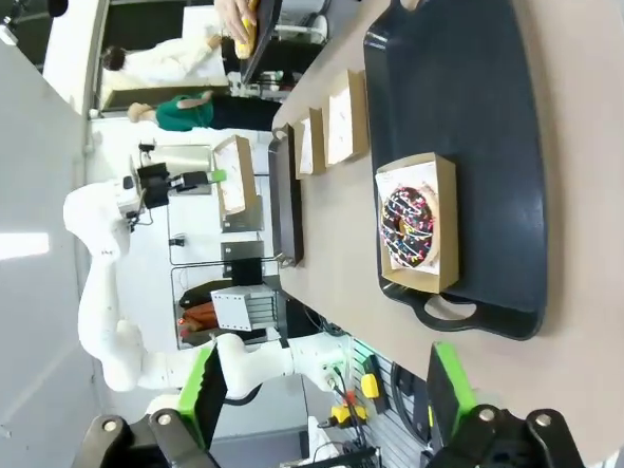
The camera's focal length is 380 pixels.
lens-to-black tray near [485, 144] distance (metres) = 0.340
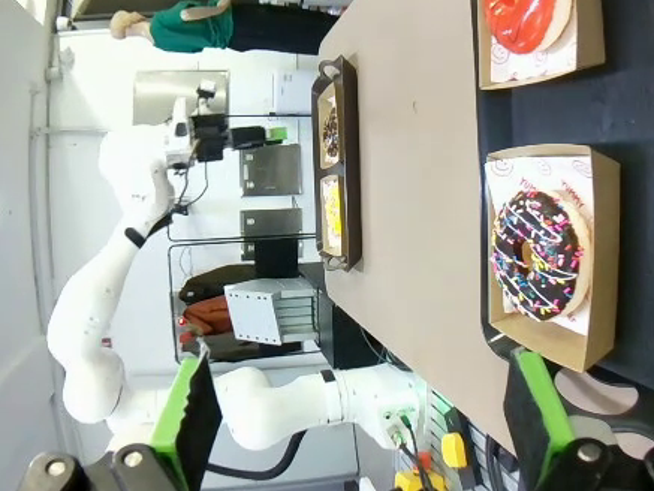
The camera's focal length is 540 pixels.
lens-to-sprinkled donut near [545, 253] distance (metres) = 0.350
